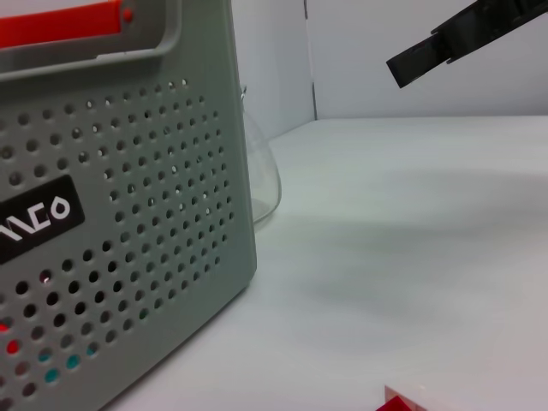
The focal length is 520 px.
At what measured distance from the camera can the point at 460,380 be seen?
0.24 m

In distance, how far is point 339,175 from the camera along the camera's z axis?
1.879ft

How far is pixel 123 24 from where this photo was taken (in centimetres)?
38.6

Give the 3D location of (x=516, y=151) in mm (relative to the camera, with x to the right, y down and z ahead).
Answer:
(267, -61, 568)

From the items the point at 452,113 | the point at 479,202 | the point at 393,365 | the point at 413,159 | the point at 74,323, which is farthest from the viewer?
the point at 452,113

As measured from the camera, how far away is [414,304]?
0.31 meters

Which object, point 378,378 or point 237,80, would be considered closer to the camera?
point 378,378

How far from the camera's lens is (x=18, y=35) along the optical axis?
42.9 centimetres

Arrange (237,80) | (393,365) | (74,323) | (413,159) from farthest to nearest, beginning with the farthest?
(413,159)
(237,80)
(393,365)
(74,323)

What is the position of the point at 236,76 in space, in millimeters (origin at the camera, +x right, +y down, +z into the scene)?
(-19, -78, 309)

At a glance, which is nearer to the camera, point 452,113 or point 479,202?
point 479,202

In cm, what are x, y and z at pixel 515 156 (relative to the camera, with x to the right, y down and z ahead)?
(25.9, -5.5, 55.1)

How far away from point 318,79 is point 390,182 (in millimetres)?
397

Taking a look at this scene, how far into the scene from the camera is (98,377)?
0.780 feet

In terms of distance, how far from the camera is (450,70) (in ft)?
2.51

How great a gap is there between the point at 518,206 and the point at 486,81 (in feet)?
1.26

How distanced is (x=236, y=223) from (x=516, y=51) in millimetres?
580

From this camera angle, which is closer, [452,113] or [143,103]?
[143,103]

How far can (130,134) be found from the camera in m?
0.24

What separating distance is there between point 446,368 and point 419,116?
2.032ft

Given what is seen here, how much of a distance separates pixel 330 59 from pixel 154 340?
2.221 feet

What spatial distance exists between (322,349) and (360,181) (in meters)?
0.29

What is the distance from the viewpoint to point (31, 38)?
0.43 meters
